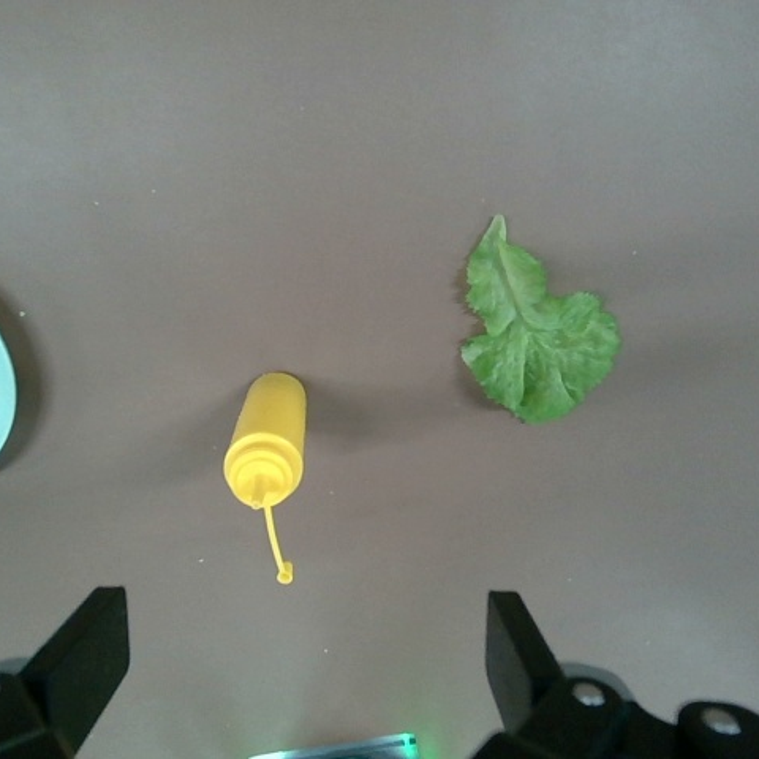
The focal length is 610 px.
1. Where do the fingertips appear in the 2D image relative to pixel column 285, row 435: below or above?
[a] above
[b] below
[b]
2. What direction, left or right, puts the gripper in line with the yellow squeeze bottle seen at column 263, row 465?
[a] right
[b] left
[b]
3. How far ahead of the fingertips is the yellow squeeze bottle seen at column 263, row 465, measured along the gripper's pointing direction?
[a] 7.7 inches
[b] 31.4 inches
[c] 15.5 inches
[a]
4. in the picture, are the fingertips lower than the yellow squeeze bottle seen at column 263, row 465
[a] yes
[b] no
[a]
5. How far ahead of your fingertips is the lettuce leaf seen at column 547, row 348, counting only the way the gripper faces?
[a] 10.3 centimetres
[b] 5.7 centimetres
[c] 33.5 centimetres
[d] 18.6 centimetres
[c]
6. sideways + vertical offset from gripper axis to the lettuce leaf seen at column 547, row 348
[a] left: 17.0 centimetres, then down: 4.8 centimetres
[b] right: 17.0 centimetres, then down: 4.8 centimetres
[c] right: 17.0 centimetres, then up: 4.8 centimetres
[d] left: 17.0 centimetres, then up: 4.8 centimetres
[c]
